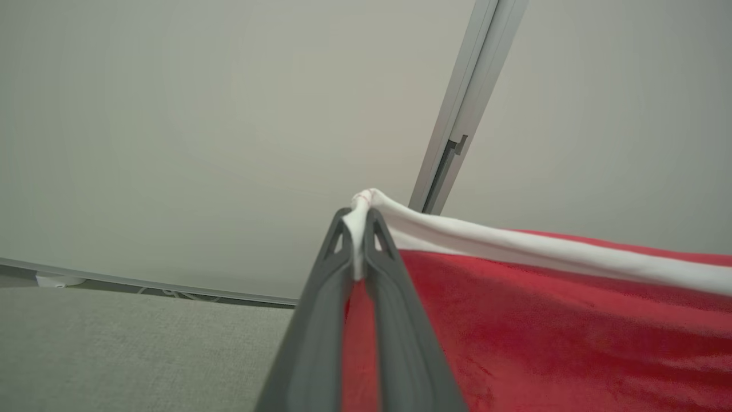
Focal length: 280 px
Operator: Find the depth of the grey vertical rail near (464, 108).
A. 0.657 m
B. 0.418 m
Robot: B.
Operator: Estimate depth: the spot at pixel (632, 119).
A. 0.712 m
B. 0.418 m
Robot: B.
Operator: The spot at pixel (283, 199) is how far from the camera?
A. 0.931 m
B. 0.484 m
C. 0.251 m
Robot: B.
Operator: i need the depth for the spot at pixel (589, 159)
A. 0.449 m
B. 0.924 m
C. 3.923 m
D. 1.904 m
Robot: A.
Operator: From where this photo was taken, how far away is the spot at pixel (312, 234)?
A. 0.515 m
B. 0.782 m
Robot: A.
